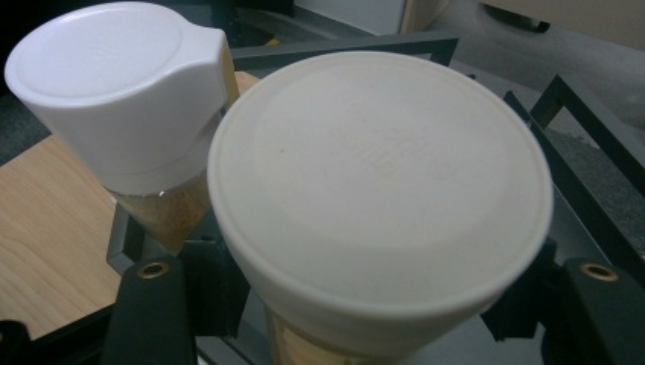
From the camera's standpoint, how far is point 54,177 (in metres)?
0.369

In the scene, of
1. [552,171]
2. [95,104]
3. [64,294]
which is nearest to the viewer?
[95,104]

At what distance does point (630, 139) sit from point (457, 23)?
1854 millimetres

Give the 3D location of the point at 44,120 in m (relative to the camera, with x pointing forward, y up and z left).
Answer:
(0.101, 0.019, 0.085)

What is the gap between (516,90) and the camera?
56.33 inches

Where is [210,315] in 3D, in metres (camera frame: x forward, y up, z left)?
(0.073, -0.029, 0.025)

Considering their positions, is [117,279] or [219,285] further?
[117,279]

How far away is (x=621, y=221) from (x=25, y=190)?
1462 mm

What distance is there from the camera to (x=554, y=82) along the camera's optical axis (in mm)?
223

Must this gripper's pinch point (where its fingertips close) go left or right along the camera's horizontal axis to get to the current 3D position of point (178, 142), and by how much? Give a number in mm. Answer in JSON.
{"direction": "left", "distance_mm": 58}

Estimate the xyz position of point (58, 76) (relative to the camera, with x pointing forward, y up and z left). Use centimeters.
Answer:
(9.7, 3.1, 7.8)

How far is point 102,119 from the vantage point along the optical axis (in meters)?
0.096

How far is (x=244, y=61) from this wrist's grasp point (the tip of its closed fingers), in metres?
0.158

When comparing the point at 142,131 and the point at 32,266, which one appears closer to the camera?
the point at 142,131

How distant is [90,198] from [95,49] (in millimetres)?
313

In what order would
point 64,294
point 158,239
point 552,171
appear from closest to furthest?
point 158,239 → point 552,171 → point 64,294

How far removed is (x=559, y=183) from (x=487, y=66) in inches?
60.77

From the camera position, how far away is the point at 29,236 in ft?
1.076

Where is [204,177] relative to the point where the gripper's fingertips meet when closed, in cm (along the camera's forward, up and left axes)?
(2.4, 0.9, 5.7)

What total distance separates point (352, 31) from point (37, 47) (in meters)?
1.614

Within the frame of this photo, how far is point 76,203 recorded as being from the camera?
1.152 ft

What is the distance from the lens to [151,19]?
11.3 centimetres

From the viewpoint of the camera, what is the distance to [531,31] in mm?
1718

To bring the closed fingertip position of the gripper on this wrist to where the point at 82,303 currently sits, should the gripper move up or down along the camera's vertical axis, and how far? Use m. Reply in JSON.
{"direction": "down", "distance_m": 0.101}

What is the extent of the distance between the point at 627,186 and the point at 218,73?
149.1 cm

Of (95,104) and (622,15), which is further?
(622,15)

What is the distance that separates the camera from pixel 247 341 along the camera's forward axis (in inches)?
6.71
